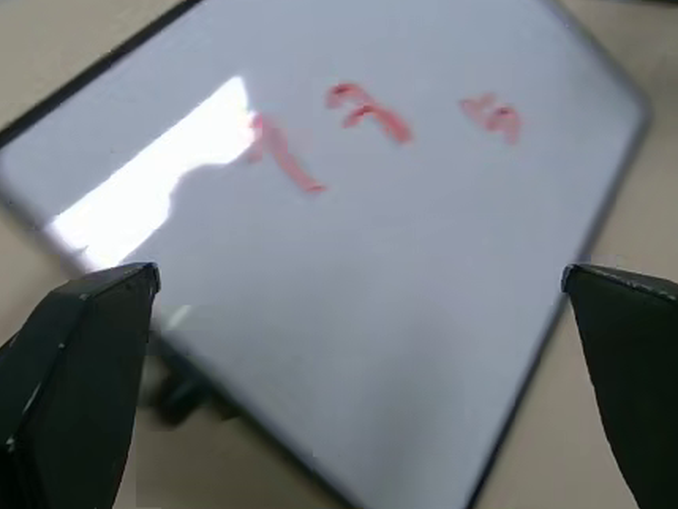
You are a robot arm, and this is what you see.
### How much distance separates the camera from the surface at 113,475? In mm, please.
81 millimeters.

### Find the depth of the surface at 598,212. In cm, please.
28.7 centimeters.

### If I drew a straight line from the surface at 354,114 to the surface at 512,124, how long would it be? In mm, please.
89 millimeters.

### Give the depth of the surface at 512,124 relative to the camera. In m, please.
0.293 meters.

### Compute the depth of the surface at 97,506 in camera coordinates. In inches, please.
2.9 inches.

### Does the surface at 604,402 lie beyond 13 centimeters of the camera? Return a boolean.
False

